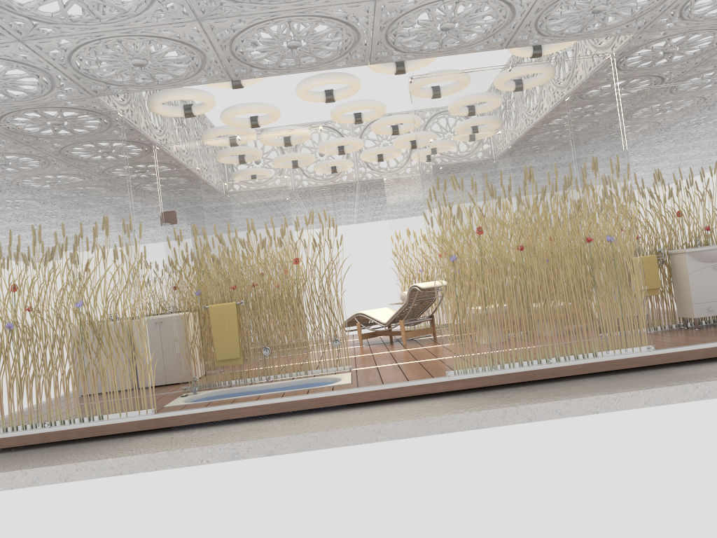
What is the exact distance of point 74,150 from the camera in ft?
17.4

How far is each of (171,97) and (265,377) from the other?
9.97 feet

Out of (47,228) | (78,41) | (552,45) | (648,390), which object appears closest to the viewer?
(78,41)

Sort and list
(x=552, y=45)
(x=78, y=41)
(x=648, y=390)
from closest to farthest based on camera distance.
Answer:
1. (x=78, y=41)
2. (x=648, y=390)
3. (x=552, y=45)

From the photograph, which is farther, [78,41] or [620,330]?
[620,330]

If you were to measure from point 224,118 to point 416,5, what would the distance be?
3468 millimetres

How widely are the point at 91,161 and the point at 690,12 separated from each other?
5.20 m

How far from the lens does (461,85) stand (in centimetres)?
536

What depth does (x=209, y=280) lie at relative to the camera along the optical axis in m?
6.52

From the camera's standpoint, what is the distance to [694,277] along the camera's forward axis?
6.29 m

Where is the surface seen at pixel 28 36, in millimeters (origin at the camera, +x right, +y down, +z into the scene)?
(-2219, -1560, 4173)

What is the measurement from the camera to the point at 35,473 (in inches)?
179

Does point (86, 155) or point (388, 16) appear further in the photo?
point (86, 155)

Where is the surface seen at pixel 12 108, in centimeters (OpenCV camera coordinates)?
(-304, -141, 546)

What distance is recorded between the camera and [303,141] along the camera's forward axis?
6583 millimetres

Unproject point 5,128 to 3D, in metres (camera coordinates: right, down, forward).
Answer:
(-3.01, -1.20, 5.29)

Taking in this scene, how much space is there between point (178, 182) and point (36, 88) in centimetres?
172

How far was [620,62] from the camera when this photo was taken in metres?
6.36

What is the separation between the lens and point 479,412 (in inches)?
181

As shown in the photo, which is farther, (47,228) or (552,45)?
(552,45)

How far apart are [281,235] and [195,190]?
40.2 inches

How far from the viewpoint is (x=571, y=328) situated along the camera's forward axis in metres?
5.31

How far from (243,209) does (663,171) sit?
4493 millimetres
